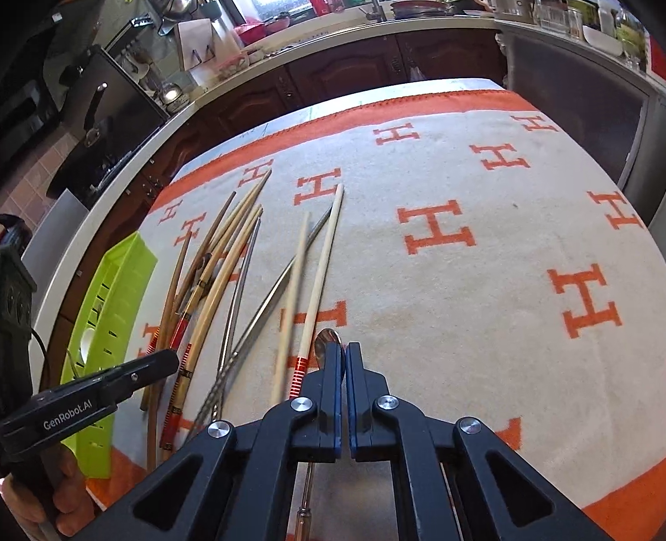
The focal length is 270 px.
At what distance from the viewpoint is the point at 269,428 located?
0.212 feet

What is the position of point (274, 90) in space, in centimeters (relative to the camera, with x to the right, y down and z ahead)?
(-20.2, -62.0, 74.1)

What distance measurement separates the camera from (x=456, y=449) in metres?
0.057

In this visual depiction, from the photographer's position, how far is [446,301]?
14.0 cm

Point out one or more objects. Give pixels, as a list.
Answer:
- small metal spoon [326, 338]

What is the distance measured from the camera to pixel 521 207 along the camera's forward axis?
0.156 meters

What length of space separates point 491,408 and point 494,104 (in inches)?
13.97

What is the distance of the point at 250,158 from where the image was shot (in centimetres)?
35.3

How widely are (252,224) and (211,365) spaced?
134 millimetres

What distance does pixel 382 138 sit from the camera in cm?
26.3

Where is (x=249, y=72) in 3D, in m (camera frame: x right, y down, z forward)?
(-0.281, -0.669, 0.673)

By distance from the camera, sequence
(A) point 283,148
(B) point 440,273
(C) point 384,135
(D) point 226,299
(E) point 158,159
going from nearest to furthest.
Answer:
(B) point 440,273, (D) point 226,299, (C) point 384,135, (A) point 283,148, (E) point 158,159

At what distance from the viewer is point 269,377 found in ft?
0.494

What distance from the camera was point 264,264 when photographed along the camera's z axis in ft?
0.684

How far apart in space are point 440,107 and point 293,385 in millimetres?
350

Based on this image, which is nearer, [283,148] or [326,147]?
[326,147]

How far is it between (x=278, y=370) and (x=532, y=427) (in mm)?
145

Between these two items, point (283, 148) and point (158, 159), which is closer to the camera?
point (283, 148)
